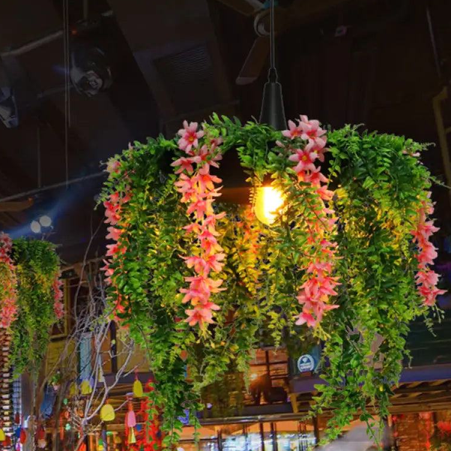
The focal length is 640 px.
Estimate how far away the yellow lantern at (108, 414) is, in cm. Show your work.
Opposite edges: (107, 403), (107, 422)
Physical span ≈ 23.8 cm
Span in the image = 422 - 403 = 19 px
Distance = focal length · physical span / span in the image = 640 · 23.8 / 19 = 801.7 cm
